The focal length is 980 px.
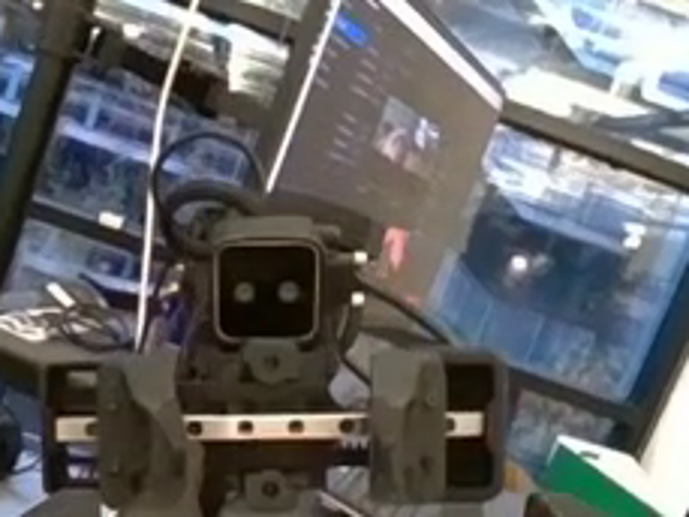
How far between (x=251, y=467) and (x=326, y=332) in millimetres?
69

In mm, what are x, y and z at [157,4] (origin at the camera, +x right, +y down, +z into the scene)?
(-667, -890, 3486)

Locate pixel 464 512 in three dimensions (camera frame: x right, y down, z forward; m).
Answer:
(0.168, 0.361, 1.375)

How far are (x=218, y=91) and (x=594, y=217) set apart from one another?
2723 mm

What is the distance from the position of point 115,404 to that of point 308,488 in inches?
3.56

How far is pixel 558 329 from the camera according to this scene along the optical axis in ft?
12.401

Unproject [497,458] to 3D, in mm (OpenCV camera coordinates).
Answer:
(64, 86, 418)

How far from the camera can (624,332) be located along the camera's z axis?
381.4 centimetres

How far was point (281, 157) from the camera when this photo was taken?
953 millimetres

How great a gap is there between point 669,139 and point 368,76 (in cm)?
297.2

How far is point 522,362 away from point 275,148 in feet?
9.684

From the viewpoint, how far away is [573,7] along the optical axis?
3.705m

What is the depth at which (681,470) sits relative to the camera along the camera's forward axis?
354.1 centimetres

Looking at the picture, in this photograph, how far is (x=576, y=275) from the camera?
3775 mm

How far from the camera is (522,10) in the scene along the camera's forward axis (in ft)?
12.082

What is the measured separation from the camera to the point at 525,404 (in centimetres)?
377.9

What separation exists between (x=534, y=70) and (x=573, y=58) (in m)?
0.146

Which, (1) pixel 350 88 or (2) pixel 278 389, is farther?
(1) pixel 350 88

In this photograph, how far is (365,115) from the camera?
3.563ft
